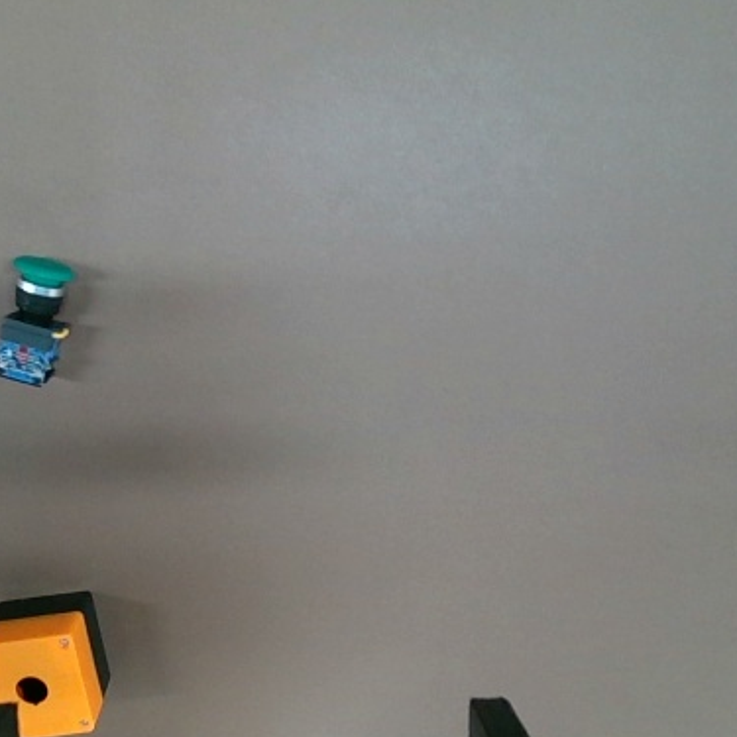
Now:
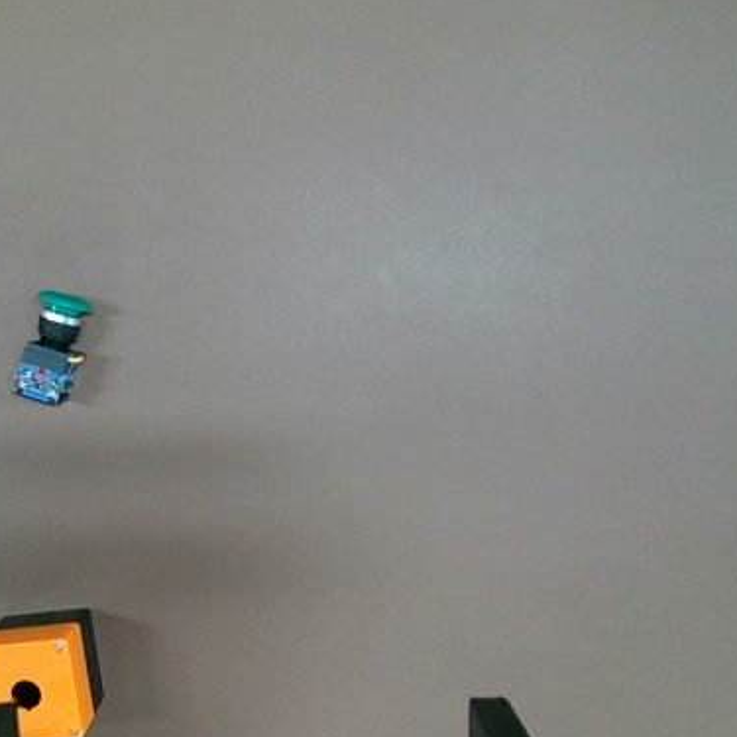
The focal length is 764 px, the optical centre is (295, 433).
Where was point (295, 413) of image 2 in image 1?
[304, 385]
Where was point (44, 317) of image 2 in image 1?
[21, 289]
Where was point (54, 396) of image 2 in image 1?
[38, 375]
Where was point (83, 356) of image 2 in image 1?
[68, 328]
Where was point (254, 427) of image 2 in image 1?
[260, 400]
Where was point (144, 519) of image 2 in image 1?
[144, 500]
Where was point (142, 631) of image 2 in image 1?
[147, 612]
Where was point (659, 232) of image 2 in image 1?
[706, 178]
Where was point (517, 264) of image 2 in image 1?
[549, 216]
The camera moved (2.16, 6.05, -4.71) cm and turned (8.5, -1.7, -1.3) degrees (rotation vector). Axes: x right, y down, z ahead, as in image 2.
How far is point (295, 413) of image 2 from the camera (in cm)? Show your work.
In image 1: (304, 385)
Lens distortion: small
With the camera's turn undone = (304, 385) rotated by (-8.5, 1.7, 1.3) degrees = (327, 499)
Shift in y = 499 - 413 = 86 px
Pixels from centre = 499 - 433 = 66 px
Depth = (focal length · move down - pixels from centre · move ahead) / shift = (764 · 6.05 - 66 · (-4.71)) / 86 = (4622.2 - (-310.86)) / 86 = 4933.06 / 86 = 57.4 cm
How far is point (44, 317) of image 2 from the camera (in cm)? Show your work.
In image 1: (21, 289)
Lens distortion: small
With the camera's turn undone = (21, 289) rotated by (-8.5, 1.7, 1.3) degrees = (53, 399)
Shift in y = 399 - 317 = 82 px
Pixels from centre = 399 - 433 = -34 px
Depth = (focal length · move down - pixels from centre · move ahead) / shift = (764 · 6.05 - (-34) · (-4.71)) / 82 = (4622.2 - 160.14) / 82 = 4462.06 / 82 = 54.4 cm
